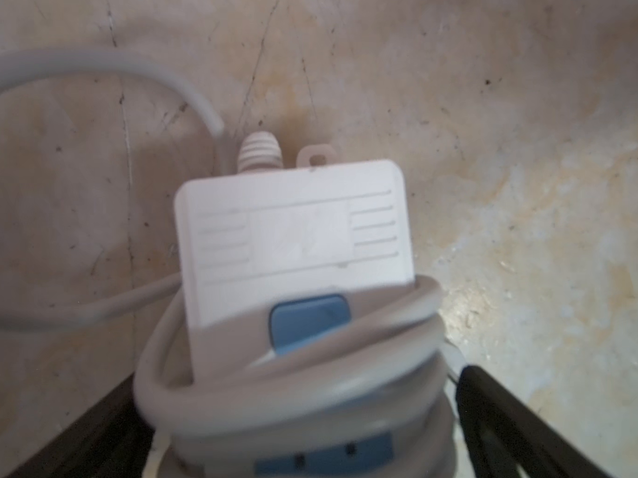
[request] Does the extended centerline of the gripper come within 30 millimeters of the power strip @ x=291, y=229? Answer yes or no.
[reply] no
